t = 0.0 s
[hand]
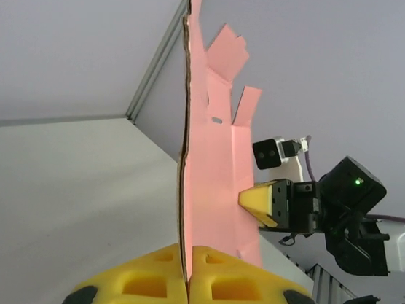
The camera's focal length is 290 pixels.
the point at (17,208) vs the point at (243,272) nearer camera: The point at (243,272).
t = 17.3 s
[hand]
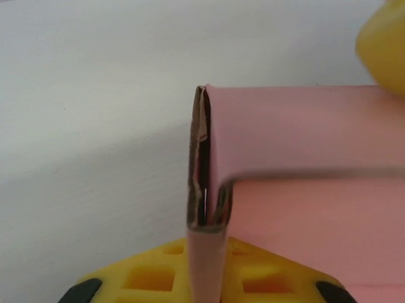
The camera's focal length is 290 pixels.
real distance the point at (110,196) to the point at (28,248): 5 cm.
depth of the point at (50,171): 18 cm.
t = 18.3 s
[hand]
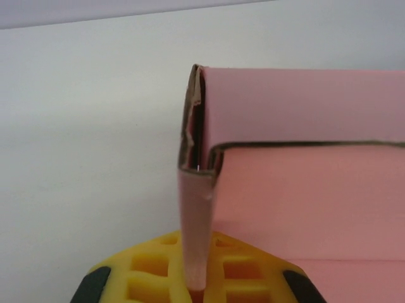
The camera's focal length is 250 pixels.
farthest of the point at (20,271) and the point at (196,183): The point at (20,271).
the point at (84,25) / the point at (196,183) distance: 39 cm.
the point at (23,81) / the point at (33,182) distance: 14 cm.
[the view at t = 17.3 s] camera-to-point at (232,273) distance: 7 cm.
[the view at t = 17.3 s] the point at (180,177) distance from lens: 17 cm.
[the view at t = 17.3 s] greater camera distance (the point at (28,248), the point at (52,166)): The point at (52,166).
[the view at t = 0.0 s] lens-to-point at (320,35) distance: 68 cm.
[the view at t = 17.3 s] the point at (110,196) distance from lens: 16 cm.
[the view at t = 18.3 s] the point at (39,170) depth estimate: 21 cm.
